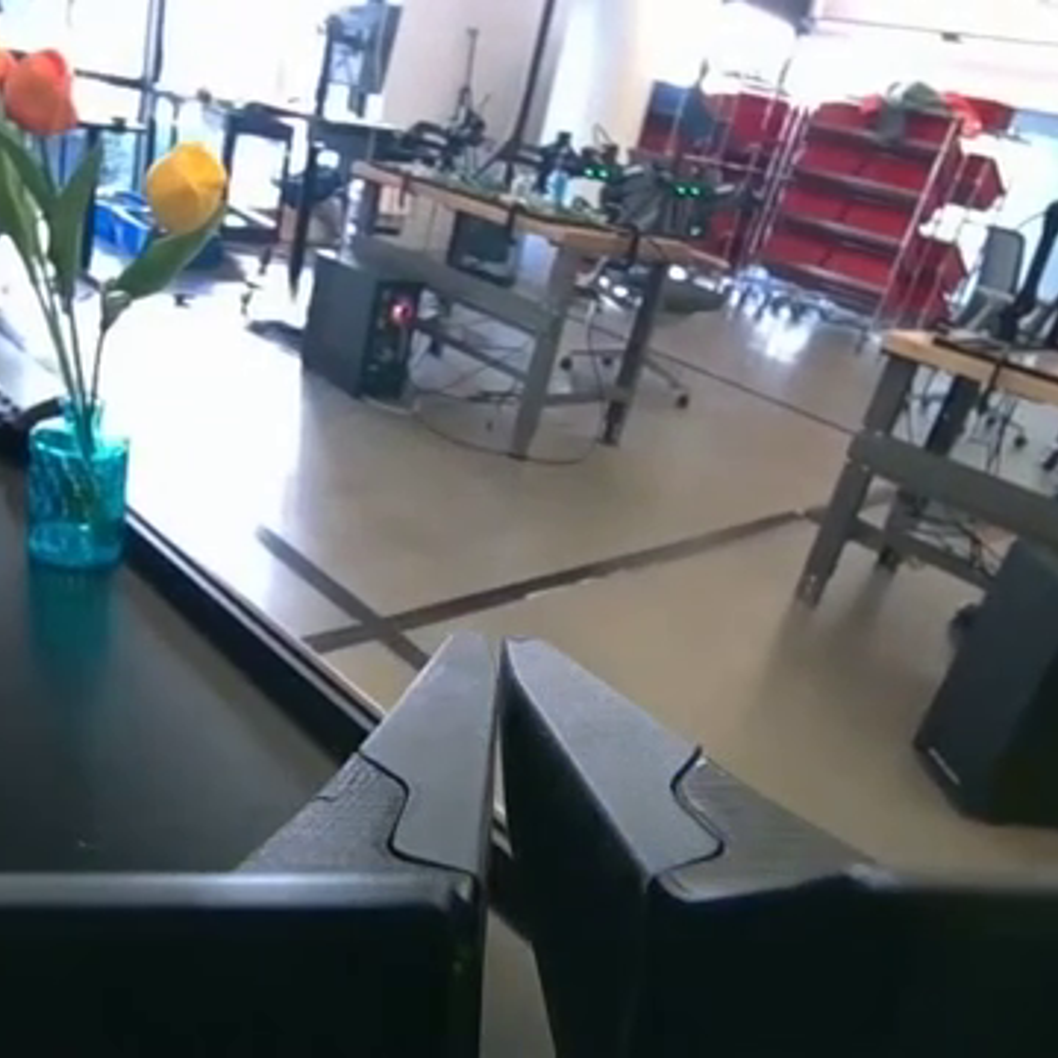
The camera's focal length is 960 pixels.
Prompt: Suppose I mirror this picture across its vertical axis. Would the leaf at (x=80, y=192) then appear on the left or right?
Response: Right

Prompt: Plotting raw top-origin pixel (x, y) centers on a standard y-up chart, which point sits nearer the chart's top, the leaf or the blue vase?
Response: The blue vase

